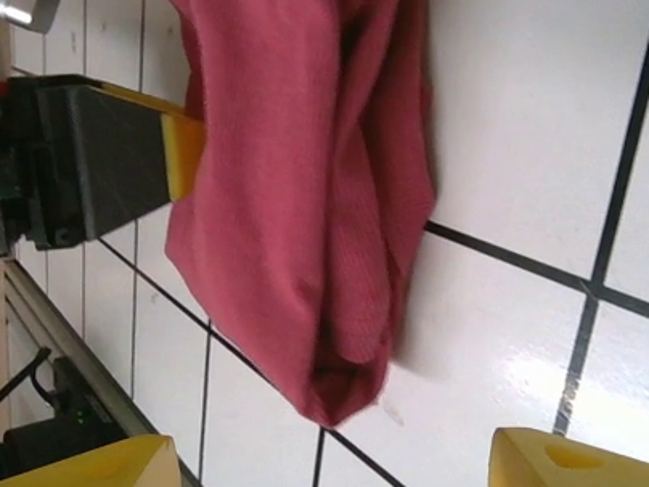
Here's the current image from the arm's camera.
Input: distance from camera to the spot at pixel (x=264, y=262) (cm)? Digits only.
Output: 20.5
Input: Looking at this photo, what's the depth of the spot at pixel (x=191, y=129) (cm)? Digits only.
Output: 24.8
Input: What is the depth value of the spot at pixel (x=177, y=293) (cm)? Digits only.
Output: 37.0
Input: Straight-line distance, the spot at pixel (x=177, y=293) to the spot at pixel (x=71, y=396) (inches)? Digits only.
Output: 8.7
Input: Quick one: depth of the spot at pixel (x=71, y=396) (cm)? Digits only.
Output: 52.5
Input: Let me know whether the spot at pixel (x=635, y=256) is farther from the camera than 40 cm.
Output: no
